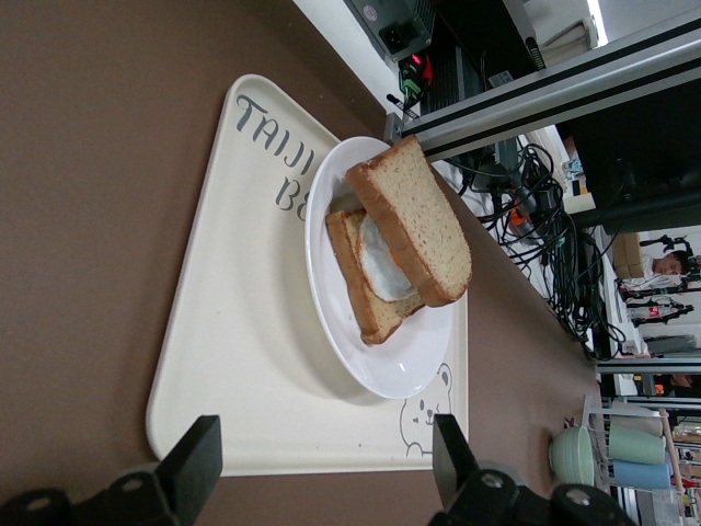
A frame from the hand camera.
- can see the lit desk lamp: No
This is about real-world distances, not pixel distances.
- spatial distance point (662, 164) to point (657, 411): 0.578 meters
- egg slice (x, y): (383, 267)
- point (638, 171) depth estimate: 0.910 meters
